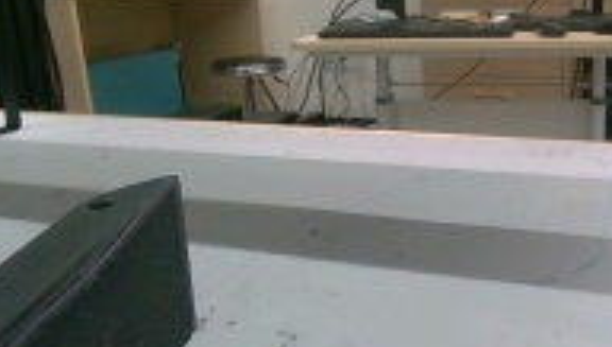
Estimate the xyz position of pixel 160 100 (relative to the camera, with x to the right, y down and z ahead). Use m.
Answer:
(-0.651, -0.342, 3.392)

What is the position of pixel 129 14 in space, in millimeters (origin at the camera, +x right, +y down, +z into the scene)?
(-798, -742, 3412)

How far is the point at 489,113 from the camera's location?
1.882m

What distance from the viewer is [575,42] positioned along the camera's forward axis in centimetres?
136.2

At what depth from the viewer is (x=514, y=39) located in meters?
1.428

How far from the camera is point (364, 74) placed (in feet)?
10.407

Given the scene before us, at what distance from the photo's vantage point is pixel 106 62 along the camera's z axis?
10.195ft

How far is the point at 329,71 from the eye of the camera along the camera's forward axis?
3.257m

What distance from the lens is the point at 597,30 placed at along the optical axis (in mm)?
1485

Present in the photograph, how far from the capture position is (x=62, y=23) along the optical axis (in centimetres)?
275.6

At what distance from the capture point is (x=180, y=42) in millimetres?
3697

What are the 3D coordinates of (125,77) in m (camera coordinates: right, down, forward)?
(-0.760, -0.417, 3.199)
